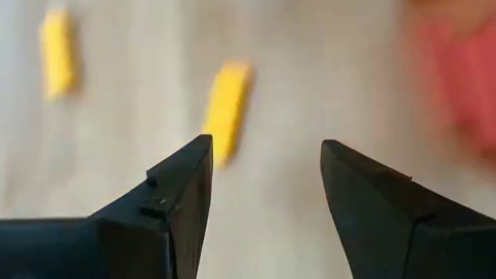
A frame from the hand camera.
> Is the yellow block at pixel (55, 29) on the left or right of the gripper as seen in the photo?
left
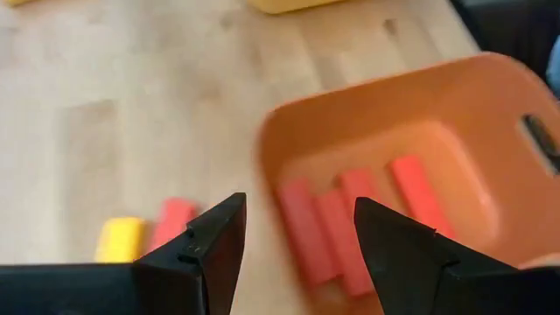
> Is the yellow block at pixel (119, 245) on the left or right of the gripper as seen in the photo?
left
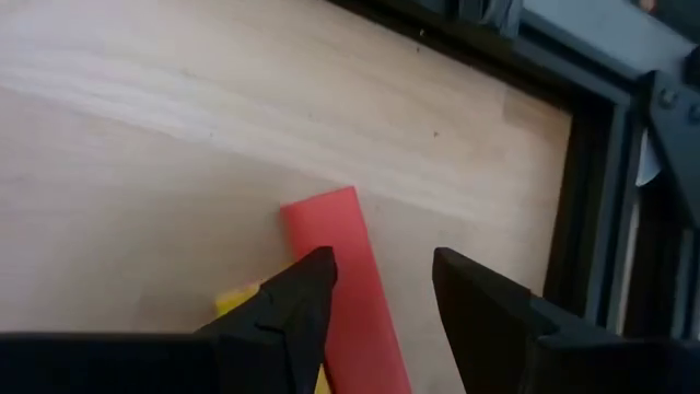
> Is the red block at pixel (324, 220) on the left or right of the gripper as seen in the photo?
left
